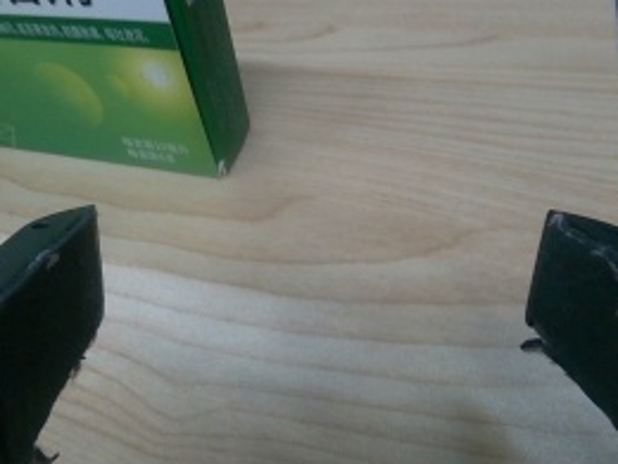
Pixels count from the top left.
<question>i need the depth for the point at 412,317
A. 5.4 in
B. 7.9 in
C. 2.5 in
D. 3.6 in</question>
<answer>A.</answer>
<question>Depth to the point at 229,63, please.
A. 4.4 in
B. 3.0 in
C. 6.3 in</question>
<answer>C.</answer>
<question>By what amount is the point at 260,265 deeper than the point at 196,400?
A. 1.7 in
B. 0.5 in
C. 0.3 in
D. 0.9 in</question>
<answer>D.</answer>
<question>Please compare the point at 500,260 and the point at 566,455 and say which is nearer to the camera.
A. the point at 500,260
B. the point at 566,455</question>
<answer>B.</answer>
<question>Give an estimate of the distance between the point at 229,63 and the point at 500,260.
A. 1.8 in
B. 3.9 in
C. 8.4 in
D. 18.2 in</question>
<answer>B.</answer>
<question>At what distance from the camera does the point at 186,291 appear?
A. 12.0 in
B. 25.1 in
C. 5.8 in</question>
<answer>C.</answer>
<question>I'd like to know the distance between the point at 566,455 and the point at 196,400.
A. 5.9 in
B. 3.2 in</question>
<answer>B.</answer>
